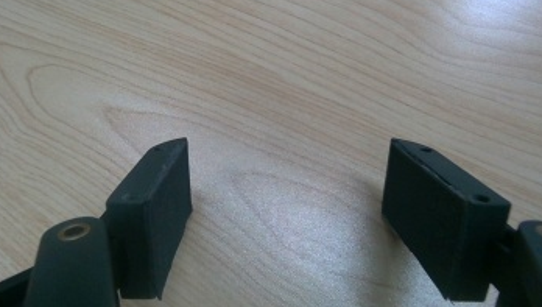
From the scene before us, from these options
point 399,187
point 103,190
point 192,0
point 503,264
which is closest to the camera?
point 503,264

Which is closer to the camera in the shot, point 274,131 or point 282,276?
point 282,276

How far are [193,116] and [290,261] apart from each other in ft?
0.203

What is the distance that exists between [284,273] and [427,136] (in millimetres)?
71

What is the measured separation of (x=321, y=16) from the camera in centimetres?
15.5

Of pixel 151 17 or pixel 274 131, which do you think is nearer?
pixel 274 131

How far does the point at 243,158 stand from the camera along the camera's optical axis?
0.380 feet

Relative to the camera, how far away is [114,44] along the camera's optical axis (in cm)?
14.2

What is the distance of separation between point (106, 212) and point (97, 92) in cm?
8.0

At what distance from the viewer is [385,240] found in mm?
103

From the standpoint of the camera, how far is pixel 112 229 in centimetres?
6.6

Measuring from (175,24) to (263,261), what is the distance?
0.111m

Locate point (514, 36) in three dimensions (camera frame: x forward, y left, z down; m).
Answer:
(0.151, -0.107, -0.051)

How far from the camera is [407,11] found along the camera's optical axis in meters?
0.158

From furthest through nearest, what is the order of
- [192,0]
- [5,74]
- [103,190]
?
[192,0] → [5,74] → [103,190]

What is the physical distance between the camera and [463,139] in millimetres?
123

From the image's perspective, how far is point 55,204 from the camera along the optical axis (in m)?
0.105

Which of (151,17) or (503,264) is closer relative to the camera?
(503,264)

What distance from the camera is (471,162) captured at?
118mm

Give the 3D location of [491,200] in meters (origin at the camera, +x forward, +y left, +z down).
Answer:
(0.064, -0.041, 0.009)

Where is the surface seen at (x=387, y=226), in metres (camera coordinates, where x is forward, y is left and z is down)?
(0.106, -0.035, 0.022)

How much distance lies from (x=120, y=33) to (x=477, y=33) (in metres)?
0.158

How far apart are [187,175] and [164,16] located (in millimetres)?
96
